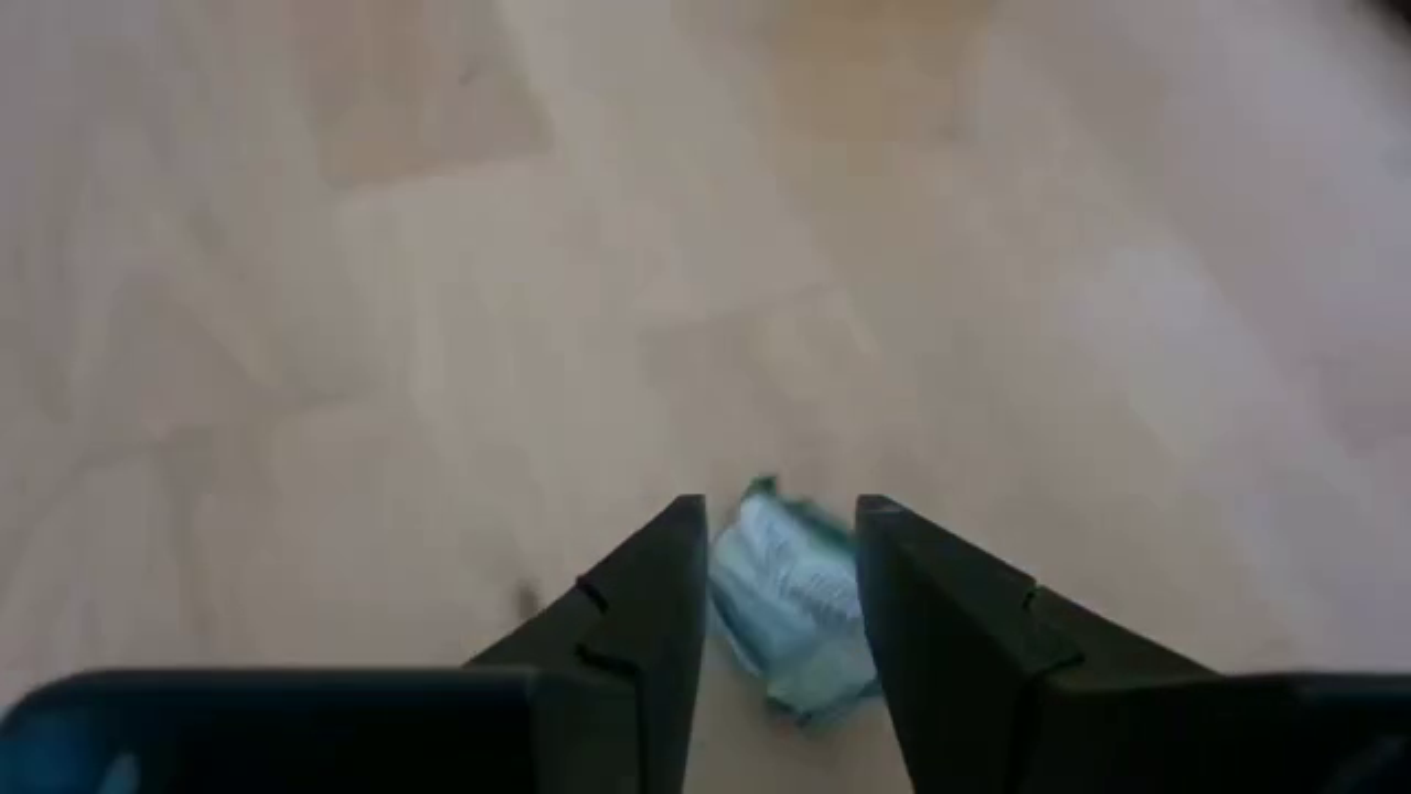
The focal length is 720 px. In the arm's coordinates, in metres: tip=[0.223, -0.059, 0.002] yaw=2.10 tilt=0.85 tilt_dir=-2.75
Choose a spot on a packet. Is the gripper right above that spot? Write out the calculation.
Packet: at (785, 596)
Where the gripper would land: (761, 543)
Offset right in the picture ≈ 0.004 m
Offset up in the picture ≈ -0.009 m
Picture right, in the arm's axes = (cos(yaw), sin(yaw)) = (cos(2.10), sin(2.10)) = (-0.505, 0.863)
Picture up, in the arm's axes = (-sin(yaw), cos(yaw)) = (-0.863, -0.505)
Move = offset right × picture right + offset up × picture up = 0.004 × (-0.505, 0.863) + (-0.009) × (-0.863, -0.505) = (0.006, 0.008) m
New position = tip + move = (0.223, -0.059) + (0.006, 0.008) = (0.229, -0.051) m
Distance to move = √(0.006² + 0.008²) = 0.010 m
Lined up (within 0.02 m)? 0.010 < 0.02, so yes
